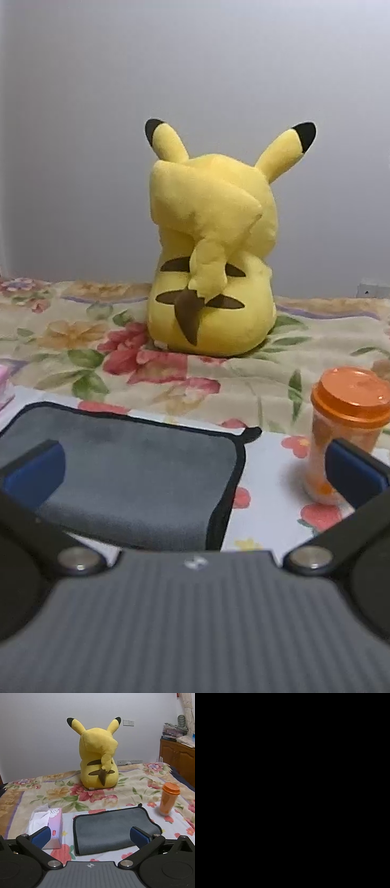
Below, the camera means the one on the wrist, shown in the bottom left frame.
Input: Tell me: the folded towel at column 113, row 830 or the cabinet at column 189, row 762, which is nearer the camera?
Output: The folded towel
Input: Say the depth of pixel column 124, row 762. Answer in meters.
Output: 1.794 meters
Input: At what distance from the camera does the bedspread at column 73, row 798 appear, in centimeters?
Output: 65.5 centimeters
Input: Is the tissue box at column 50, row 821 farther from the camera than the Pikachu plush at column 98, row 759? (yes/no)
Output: No
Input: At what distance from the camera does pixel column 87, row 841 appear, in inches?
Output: 13.9 inches
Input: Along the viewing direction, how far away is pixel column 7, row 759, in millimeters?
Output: 1381 millimeters
